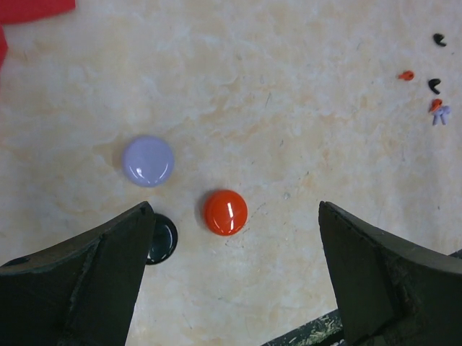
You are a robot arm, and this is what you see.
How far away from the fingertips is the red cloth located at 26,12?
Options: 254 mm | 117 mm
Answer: 254 mm
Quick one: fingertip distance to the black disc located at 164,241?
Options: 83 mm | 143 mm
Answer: 143 mm
